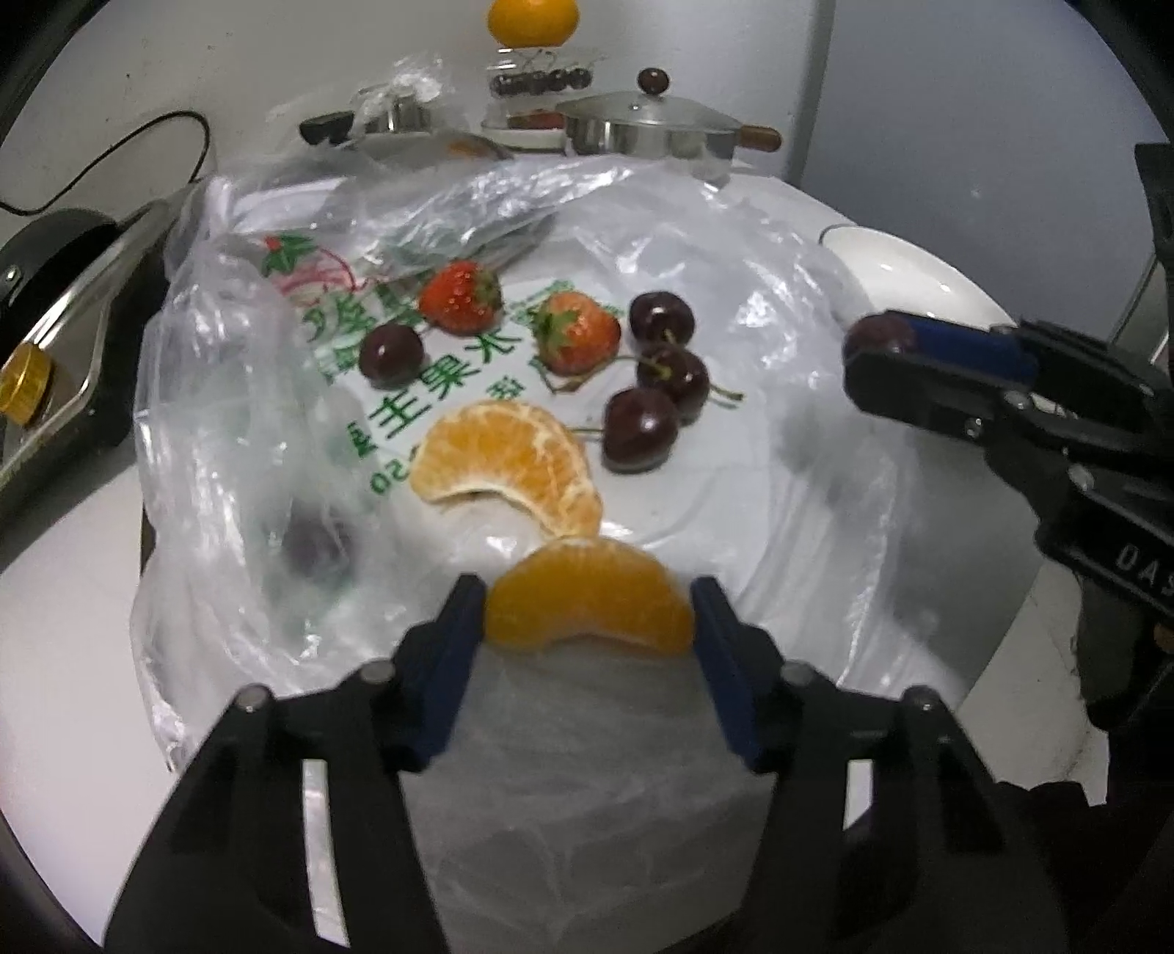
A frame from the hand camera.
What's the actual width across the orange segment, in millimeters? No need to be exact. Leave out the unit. 26
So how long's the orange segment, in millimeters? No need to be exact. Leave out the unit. 52
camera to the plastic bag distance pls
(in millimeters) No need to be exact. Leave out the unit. 175
